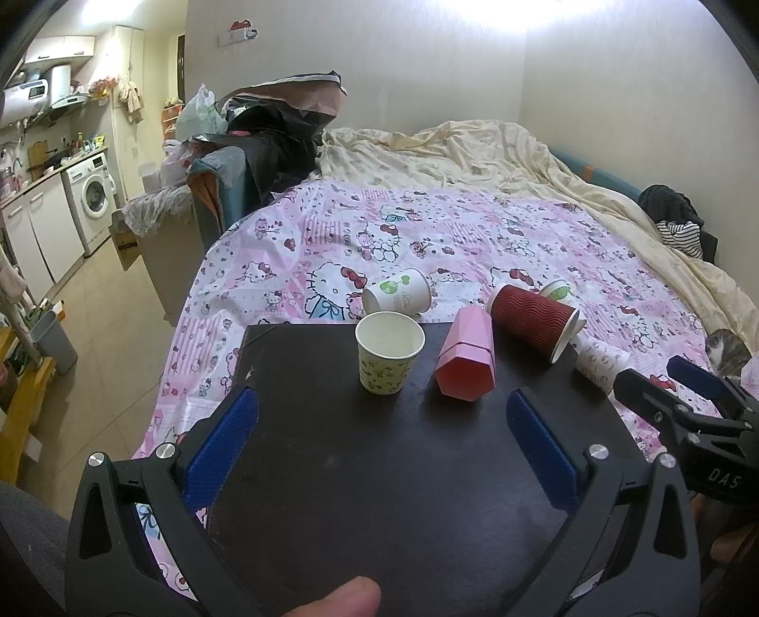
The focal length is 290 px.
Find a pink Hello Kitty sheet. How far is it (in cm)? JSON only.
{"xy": [301, 260], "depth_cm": 53.2}
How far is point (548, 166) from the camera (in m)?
1.208
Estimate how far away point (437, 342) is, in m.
0.393
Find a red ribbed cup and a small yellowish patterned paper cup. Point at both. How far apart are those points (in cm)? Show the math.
Red ribbed cup: pixel (544, 322), depth ≈ 34.7 cm
Small yellowish patterned paper cup: pixel (391, 339), depth ≈ 29.8 cm
Difference across the image ≈ 20.7 cm
Depth difference = 34.7 - 29.8 = 4.9 cm
Distance = √(difference across the image² + depth difference²) = √(20.7² + 4.9²) = 21.3 cm
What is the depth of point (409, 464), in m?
0.252
